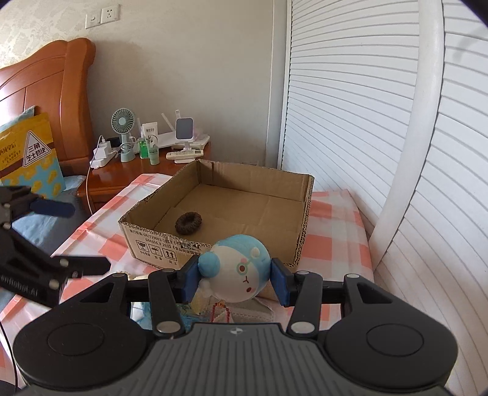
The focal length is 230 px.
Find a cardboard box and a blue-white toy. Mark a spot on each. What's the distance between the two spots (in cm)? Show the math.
Cardboard box: at (265, 204), depth ≈ 44.0 cm
Blue-white toy: at (236, 267), depth ≈ 12.8 cm
Gap in the image plane ≈ 6.8 cm
Depth gap = 44.0 - 12.8 = 31.2 cm
Distance = √(gap in the image plane² + depth gap²) = √(6.8² + 31.2²) = 31.9 cm
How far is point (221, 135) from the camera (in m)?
1.006
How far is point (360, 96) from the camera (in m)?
0.400
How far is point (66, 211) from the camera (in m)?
0.200
